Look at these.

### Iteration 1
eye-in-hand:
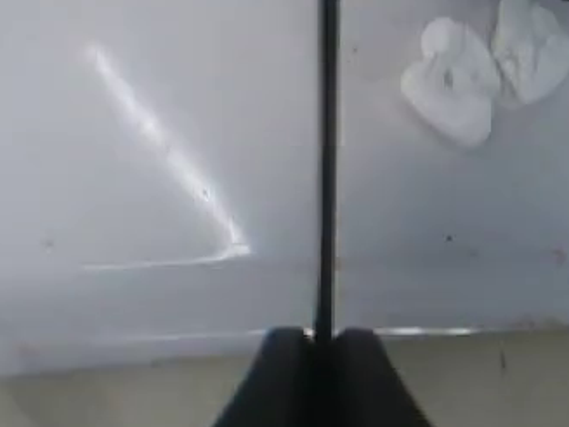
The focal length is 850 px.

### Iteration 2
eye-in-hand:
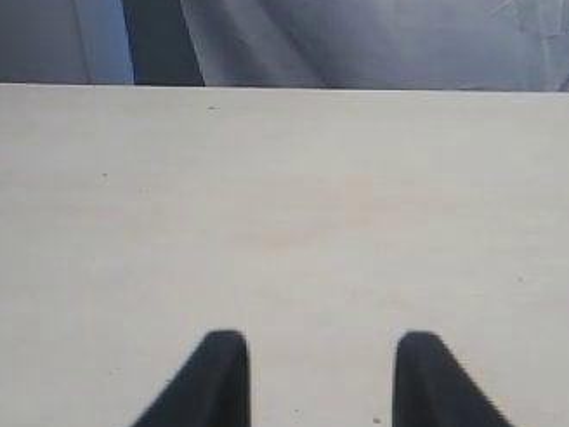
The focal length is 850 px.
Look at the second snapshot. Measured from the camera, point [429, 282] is forty-three centimetres away.
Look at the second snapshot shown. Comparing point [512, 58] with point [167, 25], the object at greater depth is point [167, 25].
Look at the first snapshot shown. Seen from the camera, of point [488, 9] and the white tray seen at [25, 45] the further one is point [488, 9].
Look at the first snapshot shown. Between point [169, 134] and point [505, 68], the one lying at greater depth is point [505, 68].
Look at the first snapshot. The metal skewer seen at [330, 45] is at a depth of twenty centimetres.
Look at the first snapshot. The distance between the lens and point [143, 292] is eighteen centimetres.
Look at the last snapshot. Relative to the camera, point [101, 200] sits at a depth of fifty-one centimetres.
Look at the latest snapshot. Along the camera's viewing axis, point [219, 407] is nine centimetres out.
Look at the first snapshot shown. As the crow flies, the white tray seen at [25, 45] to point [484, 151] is eleven centimetres.
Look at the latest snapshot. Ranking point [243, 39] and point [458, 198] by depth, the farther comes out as point [243, 39].
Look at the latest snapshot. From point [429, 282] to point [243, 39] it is forty-five centimetres.
